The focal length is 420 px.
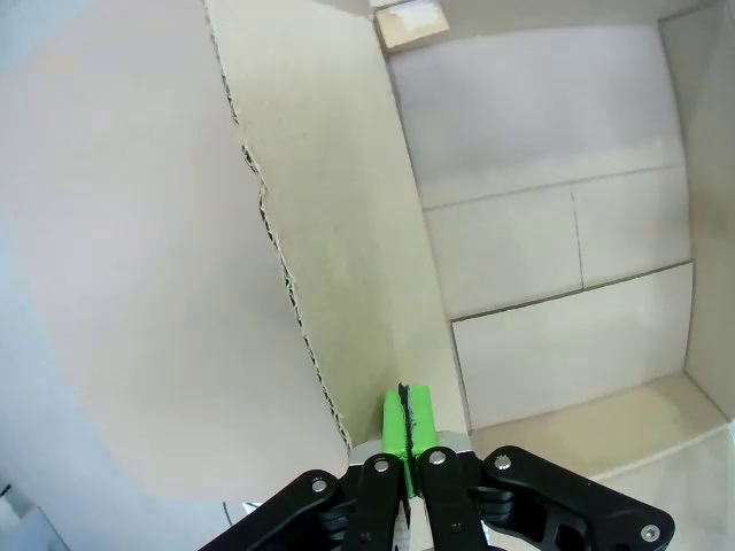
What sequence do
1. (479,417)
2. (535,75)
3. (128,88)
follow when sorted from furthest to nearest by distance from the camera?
1. (479,417)
2. (128,88)
3. (535,75)

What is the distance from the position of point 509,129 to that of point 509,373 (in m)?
0.215

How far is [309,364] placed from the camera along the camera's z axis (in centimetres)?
38.1

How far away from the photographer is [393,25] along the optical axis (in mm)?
189

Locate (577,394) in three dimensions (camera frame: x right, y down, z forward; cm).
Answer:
(20.8, 11.2, 36.3)

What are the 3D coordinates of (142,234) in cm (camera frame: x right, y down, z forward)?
(-21.3, -4.4, 35.8)

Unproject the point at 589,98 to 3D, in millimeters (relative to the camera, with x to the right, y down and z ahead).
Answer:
(178, -145, 275)

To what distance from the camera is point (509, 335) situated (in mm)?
350

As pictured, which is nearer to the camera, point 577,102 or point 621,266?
point 577,102

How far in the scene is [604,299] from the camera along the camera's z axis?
328mm

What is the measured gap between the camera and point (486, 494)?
0.093 meters

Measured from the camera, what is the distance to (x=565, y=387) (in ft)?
1.186

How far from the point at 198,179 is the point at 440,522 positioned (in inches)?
13.13

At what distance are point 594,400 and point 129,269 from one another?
485 mm

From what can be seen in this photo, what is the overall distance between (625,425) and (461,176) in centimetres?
27.4

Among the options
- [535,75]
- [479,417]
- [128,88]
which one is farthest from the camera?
[479,417]

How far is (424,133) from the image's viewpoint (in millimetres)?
303

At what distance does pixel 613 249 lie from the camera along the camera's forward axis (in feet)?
1.030

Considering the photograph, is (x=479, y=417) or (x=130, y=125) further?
(x=479, y=417)

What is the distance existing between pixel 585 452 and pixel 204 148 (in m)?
0.423

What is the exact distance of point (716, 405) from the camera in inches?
11.10

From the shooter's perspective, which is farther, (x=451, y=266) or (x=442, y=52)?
(x=451, y=266)

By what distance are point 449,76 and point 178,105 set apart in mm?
227
